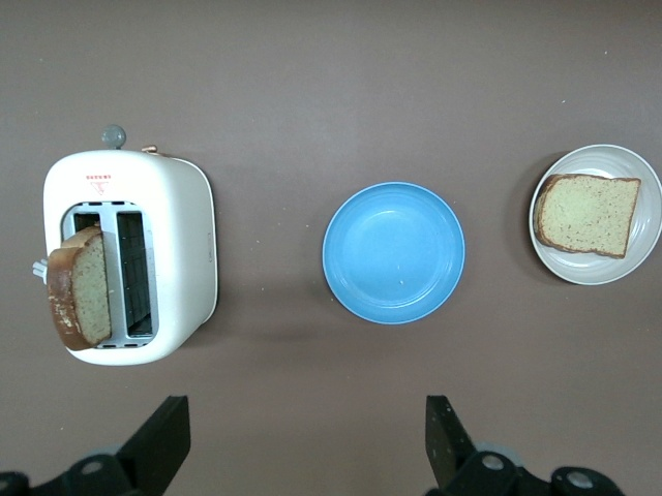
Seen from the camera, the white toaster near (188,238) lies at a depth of 0.437 m.
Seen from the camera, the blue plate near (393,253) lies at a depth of 0.571 m.
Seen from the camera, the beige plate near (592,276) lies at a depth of 0.578 m.
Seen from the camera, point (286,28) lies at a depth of 0.529 m.
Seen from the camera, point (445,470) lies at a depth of 0.122 m.
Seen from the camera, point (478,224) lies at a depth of 0.579 m.
